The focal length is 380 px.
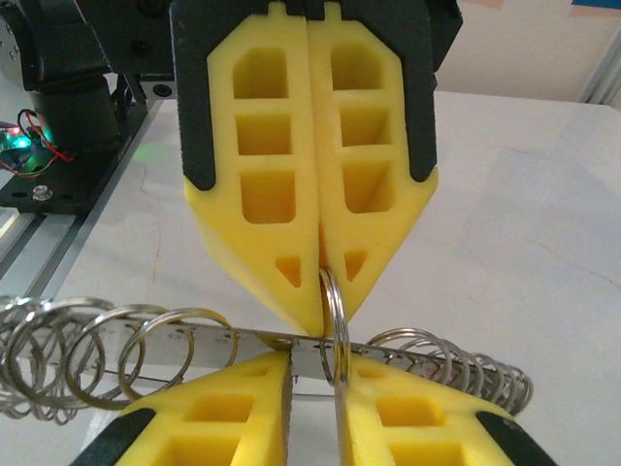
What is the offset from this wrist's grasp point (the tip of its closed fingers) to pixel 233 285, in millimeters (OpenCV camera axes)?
(-53, 2, 167)

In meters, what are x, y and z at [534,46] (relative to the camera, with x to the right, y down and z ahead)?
(0.380, -0.315, 0.636)

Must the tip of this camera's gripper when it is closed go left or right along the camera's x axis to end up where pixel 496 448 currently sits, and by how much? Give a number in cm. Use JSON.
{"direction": "right", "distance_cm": 2.6}

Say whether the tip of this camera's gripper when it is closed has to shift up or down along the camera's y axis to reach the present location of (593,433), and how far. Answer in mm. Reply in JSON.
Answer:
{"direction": "down", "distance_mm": 76}

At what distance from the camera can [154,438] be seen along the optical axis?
0.184 feet

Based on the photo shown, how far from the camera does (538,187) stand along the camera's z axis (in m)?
0.403

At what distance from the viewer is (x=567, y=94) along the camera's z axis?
694mm

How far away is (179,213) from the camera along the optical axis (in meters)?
0.314

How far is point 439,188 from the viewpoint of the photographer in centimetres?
38.2

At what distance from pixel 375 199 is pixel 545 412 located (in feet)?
0.683

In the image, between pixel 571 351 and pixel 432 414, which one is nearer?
pixel 432 414

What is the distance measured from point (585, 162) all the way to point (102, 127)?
0.539m

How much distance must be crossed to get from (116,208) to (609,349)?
0.375 metres

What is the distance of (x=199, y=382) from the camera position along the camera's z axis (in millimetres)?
74

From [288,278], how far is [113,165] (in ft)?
1.091

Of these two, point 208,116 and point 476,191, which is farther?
point 476,191

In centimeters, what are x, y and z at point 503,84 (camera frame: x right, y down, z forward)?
(34.7, -26.4, 67.5)

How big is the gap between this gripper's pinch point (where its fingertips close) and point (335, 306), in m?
0.031

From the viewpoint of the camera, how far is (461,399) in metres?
0.068

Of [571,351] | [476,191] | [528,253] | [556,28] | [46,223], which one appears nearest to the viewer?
[571,351]

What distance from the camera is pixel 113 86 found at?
0.412 m

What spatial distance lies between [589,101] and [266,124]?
844 millimetres

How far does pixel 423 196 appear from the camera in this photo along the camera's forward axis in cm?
7.7

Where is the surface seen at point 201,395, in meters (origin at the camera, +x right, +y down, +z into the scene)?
(-0.020, 0.030, 0.070)

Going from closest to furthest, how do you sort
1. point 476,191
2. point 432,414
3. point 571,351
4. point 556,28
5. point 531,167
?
point 432,414
point 571,351
point 476,191
point 531,167
point 556,28

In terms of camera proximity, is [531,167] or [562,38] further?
[562,38]

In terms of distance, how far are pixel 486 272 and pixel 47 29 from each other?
0.366 m
